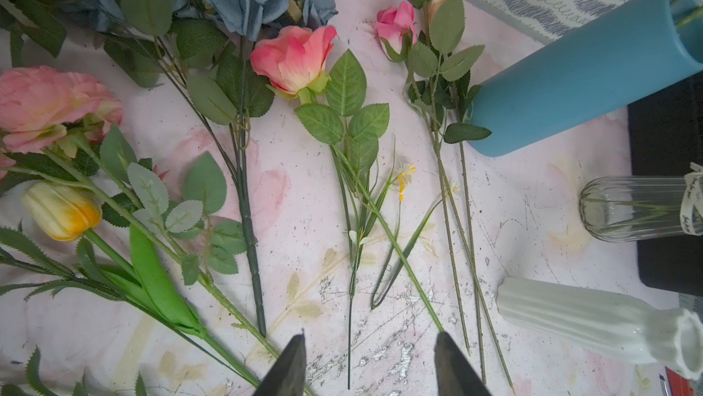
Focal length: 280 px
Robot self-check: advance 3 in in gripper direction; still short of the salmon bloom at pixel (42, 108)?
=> Yes
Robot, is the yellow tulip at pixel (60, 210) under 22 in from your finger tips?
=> Yes
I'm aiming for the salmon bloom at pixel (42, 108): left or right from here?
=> Left
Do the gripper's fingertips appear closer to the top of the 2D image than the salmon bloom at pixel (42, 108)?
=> No
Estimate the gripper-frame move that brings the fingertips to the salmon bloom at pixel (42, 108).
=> 8.4 in to the left, 2.0 in up, 4.8 in forward
